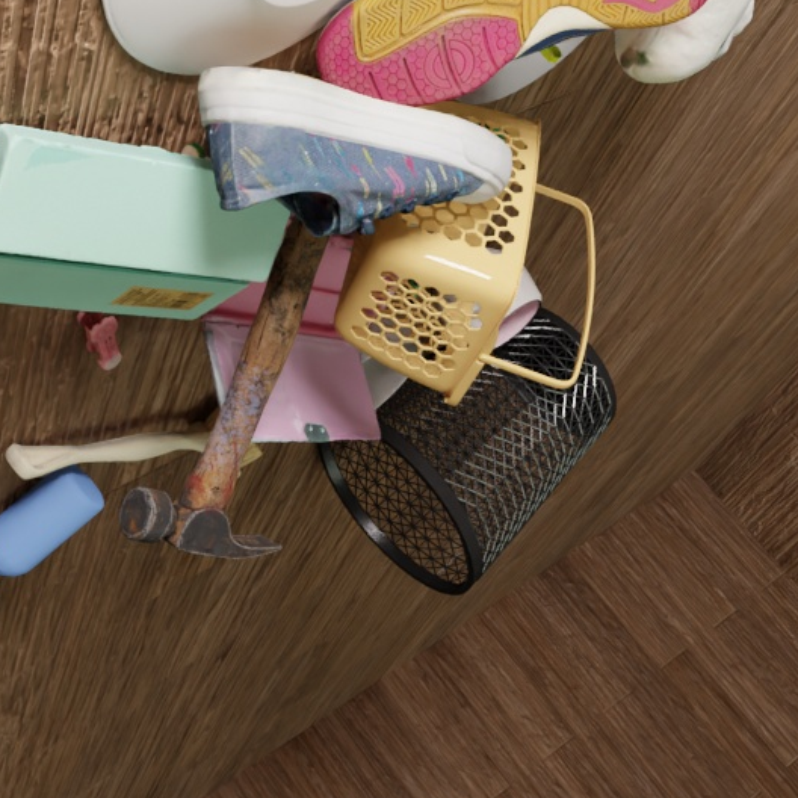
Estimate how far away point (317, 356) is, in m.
0.971
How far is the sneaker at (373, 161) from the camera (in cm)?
79.2
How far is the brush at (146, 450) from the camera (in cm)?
108.7
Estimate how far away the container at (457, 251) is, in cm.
94.6
